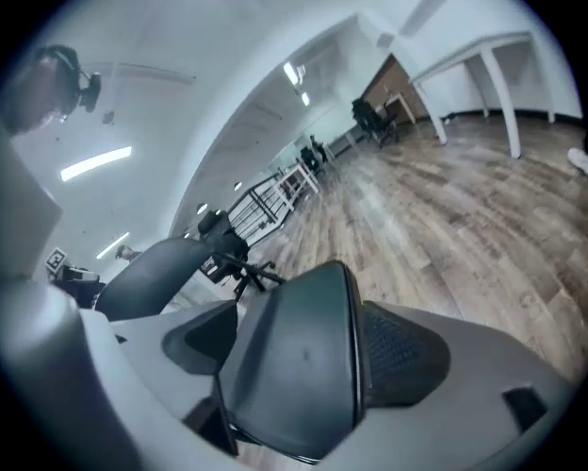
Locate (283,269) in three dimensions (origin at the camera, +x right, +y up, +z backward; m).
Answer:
(-0.113, -0.354, -1.465)

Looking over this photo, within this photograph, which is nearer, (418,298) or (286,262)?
(418,298)

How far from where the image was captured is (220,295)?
0.773m

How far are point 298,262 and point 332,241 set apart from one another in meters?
0.385

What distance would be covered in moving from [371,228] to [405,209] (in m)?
0.284

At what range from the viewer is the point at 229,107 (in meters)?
1.925

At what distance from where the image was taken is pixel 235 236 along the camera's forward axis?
1.391 meters

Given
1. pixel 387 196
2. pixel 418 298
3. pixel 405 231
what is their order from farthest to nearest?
pixel 387 196
pixel 405 231
pixel 418 298

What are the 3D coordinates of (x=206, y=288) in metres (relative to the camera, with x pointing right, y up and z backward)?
(-0.513, -0.311, -0.742)

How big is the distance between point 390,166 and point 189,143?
3.834 m

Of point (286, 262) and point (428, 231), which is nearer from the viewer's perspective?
point (428, 231)

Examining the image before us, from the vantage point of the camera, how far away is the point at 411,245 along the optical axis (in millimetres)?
629

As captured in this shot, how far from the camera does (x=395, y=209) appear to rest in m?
0.928

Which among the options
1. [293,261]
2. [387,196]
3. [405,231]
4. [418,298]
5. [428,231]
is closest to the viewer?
[418,298]

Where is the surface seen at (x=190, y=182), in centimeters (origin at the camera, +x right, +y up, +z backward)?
(-265.1, 134.5, -309.3)

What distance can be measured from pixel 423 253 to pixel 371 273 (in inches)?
11.23

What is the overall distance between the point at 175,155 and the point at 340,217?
395.1 centimetres

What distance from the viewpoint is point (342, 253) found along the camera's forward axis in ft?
3.296

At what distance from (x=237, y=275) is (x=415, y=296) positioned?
5.021ft

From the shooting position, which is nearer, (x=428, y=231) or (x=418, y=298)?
(x=418, y=298)

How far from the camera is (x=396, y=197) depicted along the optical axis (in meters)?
1.011

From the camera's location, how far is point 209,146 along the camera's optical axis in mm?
2445

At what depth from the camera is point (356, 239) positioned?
1010 millimetres
